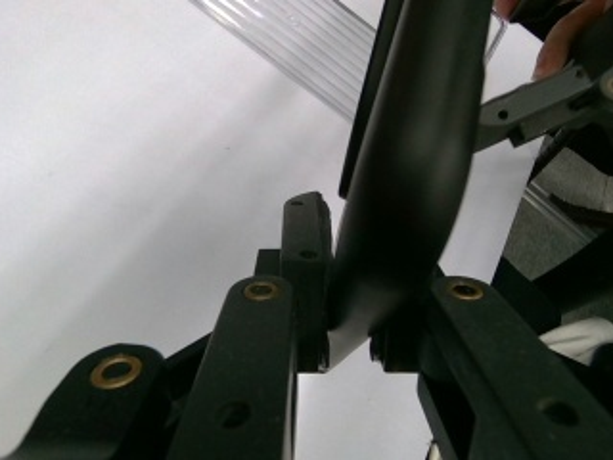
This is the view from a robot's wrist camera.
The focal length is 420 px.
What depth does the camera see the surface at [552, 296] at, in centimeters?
51.2 centimeters
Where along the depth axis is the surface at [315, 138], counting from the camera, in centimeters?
28.8 centimeters
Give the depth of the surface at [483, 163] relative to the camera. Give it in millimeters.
337 millimeters
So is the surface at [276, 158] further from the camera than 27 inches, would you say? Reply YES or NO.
NO
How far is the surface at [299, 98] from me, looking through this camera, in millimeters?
297 millimeters
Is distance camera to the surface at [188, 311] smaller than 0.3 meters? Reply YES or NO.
YES
